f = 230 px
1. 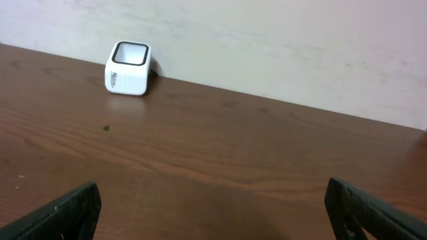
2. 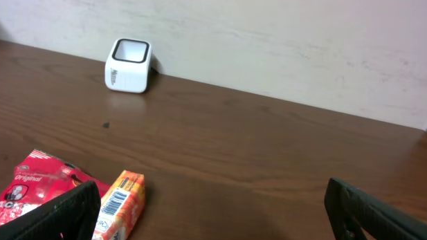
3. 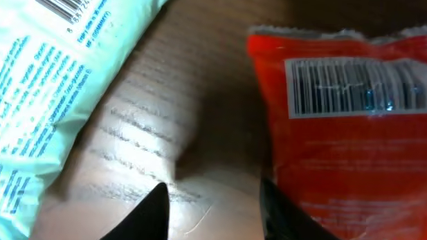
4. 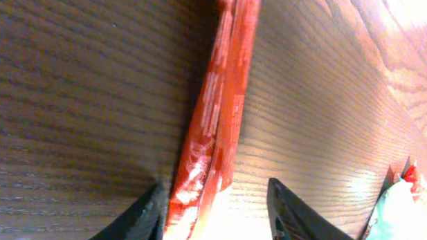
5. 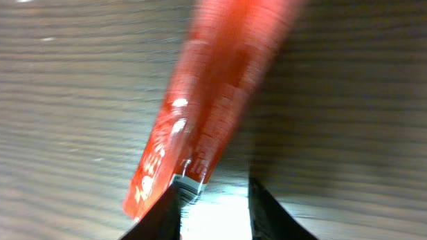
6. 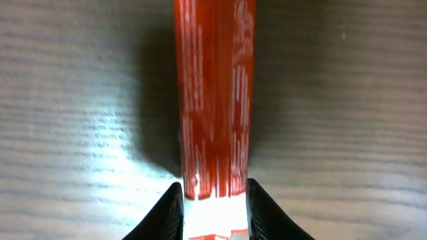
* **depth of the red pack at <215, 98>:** 3.2 inches
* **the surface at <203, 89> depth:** 3.2 inches
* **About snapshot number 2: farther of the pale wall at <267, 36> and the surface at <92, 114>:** The pale wall at <267, 36>
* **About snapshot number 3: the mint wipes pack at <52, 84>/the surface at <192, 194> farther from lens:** The surface at <192, 194>
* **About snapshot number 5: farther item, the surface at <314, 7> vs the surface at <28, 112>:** The surface at <28, 112>
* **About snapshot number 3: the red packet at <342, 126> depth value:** 2.8 inches
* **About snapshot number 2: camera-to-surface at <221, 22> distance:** 20.5 inches
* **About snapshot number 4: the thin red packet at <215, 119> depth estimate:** 3.5 inches
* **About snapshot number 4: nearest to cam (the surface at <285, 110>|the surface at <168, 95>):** The surface at <168, 95>
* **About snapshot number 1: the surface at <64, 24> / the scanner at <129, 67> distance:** 10.9 inches
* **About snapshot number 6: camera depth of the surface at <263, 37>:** 3.5 inches
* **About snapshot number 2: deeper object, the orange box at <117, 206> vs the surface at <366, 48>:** The surface at <366, 48>
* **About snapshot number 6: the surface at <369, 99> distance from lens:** 4.0 inches
